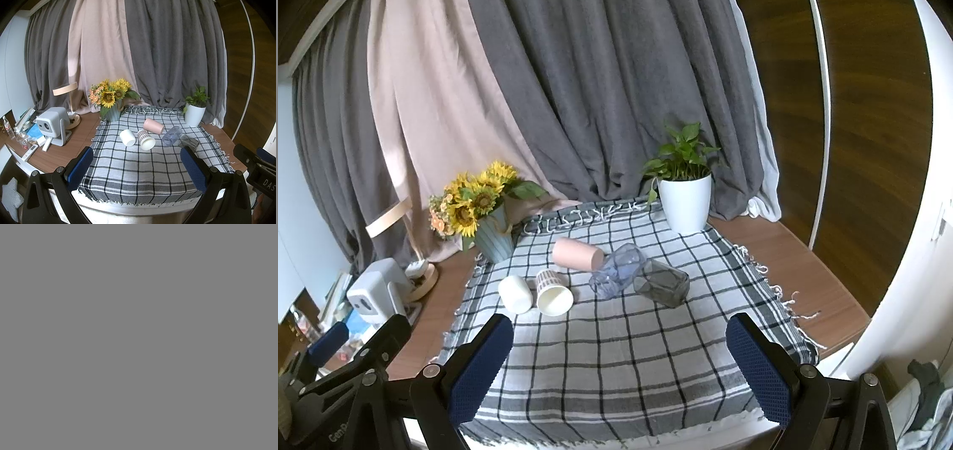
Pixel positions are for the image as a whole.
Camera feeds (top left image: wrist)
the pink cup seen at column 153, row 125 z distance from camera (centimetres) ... 58.4
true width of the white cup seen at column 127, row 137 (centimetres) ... 6.7
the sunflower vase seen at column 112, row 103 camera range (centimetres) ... 56.0
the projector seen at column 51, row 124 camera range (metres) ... 0.393
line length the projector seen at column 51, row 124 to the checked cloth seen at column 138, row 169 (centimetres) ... 45.5
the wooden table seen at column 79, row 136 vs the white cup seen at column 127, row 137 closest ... white cup
